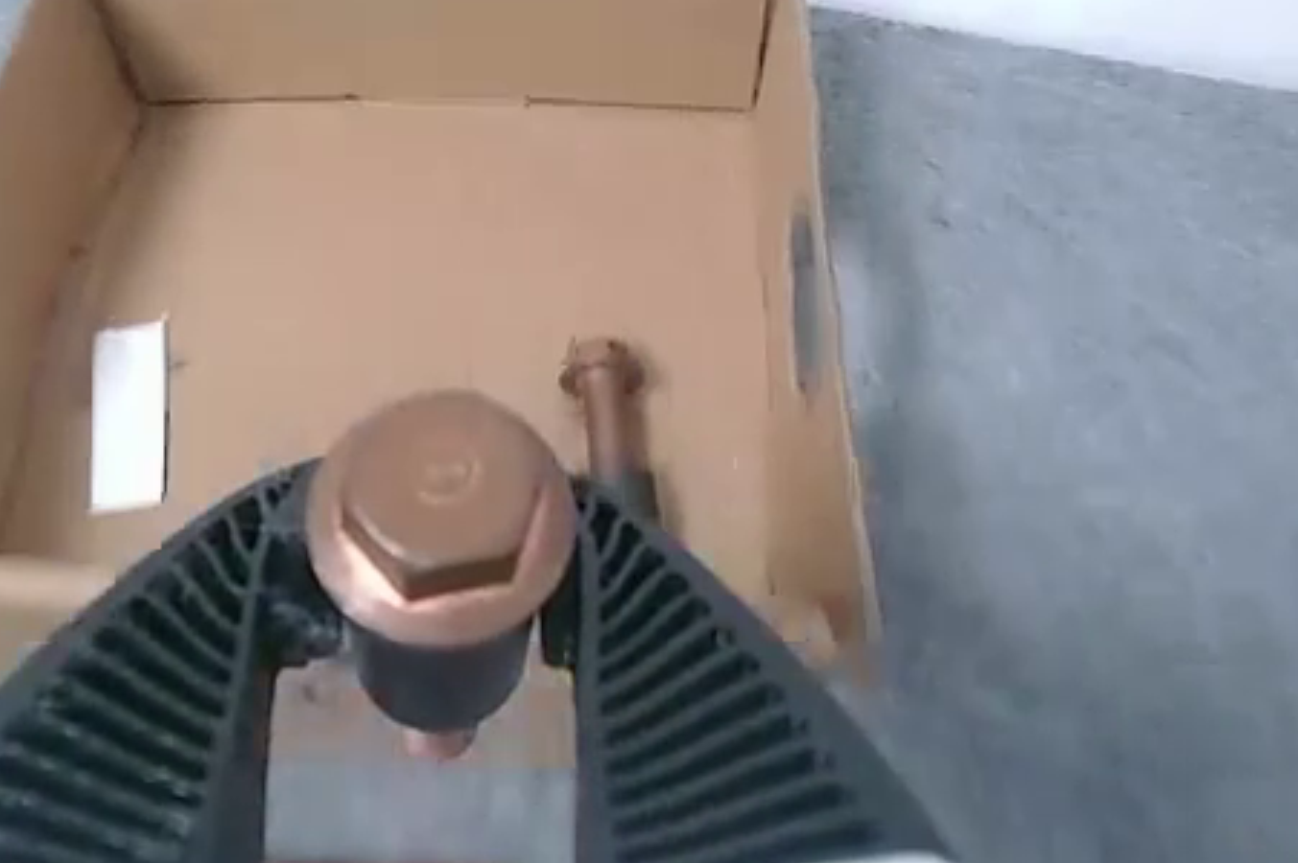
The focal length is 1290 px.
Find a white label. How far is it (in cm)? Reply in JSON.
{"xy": [128, 352], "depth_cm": 33.3}
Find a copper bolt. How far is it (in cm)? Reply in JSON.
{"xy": [602, 372], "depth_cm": 30.6}
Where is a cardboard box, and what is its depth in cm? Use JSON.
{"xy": [389, 151], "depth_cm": 37.1}
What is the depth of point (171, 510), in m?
0.31
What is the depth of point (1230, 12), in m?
0.37
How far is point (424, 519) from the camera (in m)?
0.10
